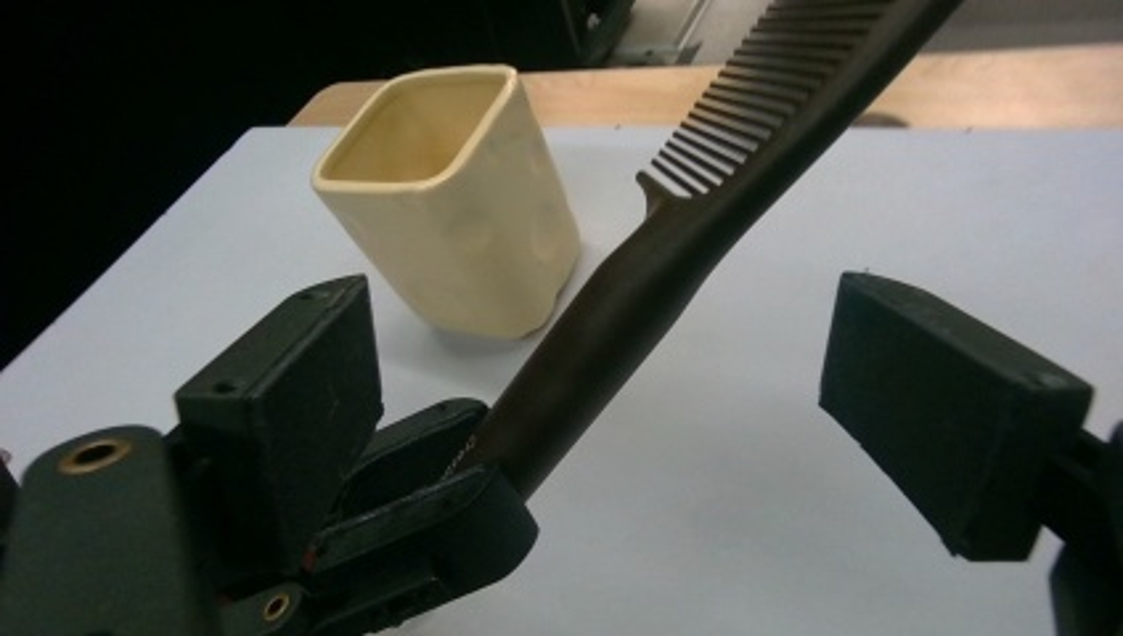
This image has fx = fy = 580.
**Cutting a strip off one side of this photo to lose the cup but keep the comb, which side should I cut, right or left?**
left

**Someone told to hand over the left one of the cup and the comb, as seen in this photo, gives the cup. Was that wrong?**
no

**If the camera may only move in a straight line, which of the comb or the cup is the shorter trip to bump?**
the comb

